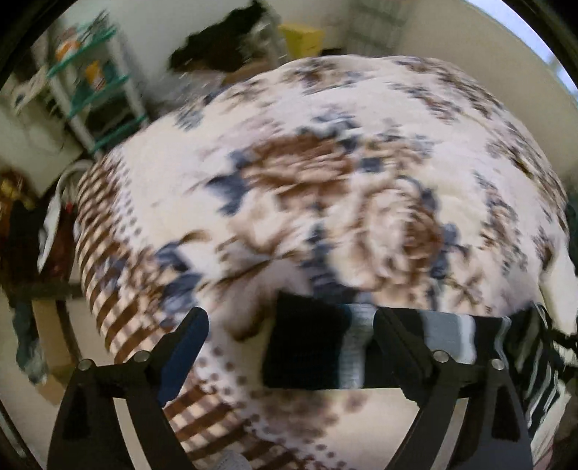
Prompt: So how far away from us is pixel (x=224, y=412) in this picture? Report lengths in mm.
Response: around 156 millimetres

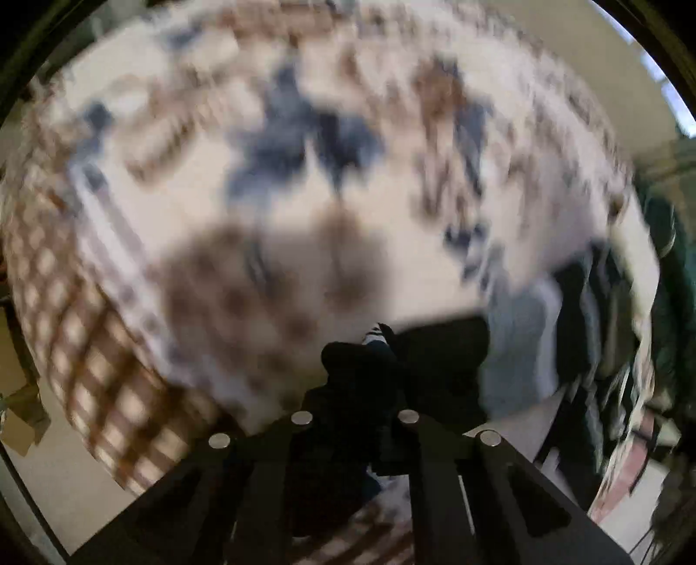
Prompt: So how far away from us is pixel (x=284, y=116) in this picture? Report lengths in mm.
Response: around 116 millimetres

